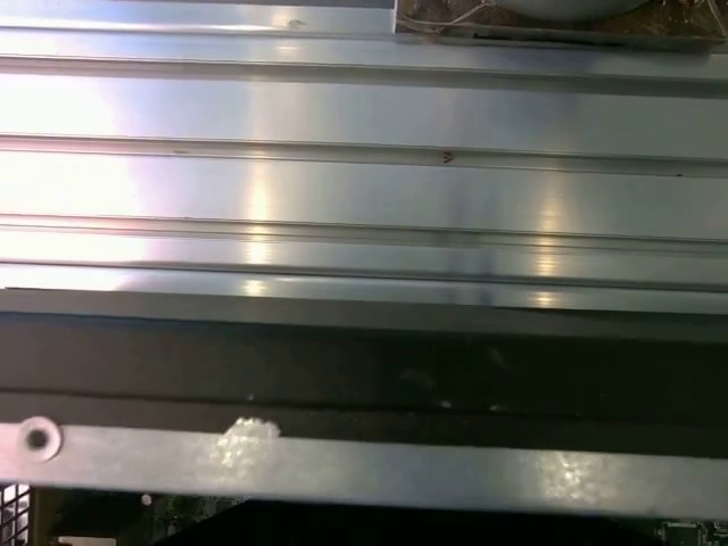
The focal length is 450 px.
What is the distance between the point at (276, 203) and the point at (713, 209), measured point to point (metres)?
0.221 metres
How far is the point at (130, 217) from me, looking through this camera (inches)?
9.0 inches
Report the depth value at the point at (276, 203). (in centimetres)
22.9 centimetres
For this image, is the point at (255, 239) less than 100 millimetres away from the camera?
no
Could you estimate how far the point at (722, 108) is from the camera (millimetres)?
223 millimetres
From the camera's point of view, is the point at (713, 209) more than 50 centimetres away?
no
